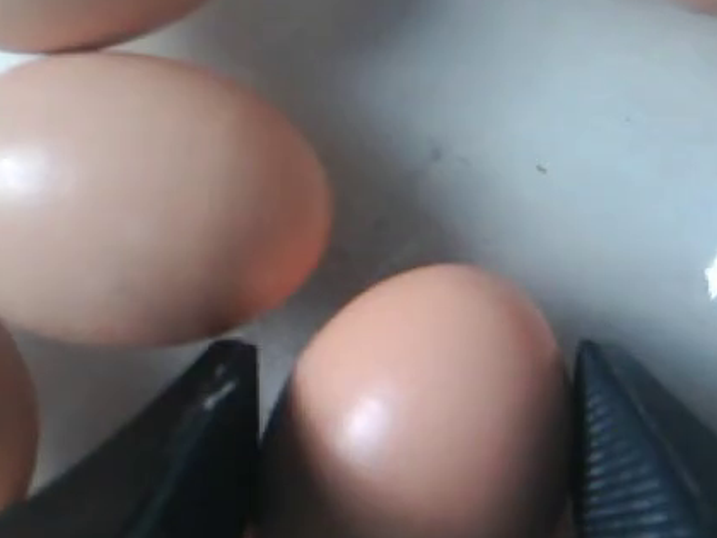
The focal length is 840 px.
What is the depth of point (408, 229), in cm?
14.7
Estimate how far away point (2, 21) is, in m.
0.102
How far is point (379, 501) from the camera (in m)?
0.099
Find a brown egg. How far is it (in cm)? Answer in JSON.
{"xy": [413, 453], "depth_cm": 10.0}
